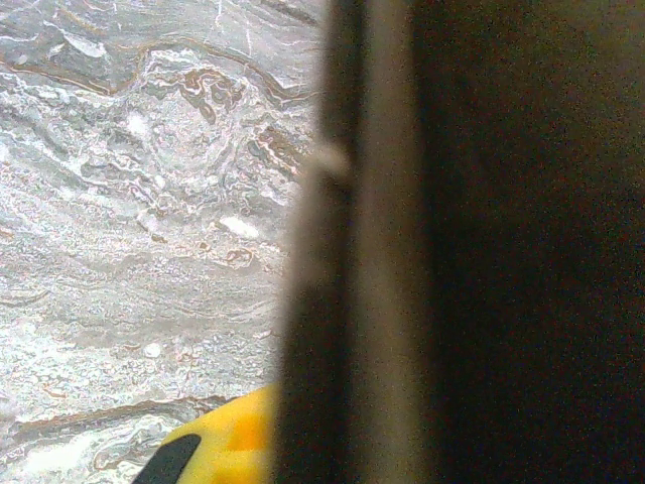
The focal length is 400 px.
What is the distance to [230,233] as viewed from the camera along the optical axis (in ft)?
1.06

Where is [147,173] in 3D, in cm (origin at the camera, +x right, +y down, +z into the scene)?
(-13.9, -5.3, 30.4)

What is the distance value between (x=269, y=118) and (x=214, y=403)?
24.3 cm

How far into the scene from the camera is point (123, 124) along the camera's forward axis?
0.989ft

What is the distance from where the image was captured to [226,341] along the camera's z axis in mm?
309

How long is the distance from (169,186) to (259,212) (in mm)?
74

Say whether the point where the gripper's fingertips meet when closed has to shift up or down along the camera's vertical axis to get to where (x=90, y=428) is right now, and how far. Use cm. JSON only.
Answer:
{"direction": "down", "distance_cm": 8.9}

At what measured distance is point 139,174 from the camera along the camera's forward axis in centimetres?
30.1

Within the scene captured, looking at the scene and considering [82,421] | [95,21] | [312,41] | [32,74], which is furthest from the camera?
[312,41]

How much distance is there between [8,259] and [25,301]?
0.03m

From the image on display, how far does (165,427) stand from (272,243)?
0.16 metres

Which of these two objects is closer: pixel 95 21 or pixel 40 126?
pixel 40 126

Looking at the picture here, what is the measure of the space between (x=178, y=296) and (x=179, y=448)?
0.26 metres

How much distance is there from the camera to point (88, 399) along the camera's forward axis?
0.26 metres

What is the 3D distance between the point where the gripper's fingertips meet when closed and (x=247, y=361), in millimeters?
238

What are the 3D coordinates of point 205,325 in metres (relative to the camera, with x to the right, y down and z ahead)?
(-0.094, 0.064, 0.304)

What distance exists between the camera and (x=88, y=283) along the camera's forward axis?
10.82 inches

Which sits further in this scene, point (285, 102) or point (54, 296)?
point (285, 102)

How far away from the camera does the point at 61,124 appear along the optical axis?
284 millimetres

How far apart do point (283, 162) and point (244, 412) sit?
0.987 ft

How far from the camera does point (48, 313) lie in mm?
262

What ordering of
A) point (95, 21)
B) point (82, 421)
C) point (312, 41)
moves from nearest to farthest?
point (82, 421) → point (95, 21) → point (312, 41)

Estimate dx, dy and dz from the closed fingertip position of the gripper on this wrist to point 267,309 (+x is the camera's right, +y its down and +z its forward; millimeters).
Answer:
(-51, 20, 235)

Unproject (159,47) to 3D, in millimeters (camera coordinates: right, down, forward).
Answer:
(-138, -160, 323)

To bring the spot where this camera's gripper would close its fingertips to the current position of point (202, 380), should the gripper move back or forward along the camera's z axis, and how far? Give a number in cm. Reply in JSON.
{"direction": "forward", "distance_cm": 20.4}

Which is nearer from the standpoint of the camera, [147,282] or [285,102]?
[147,282]

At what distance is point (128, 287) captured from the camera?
28.6 cm
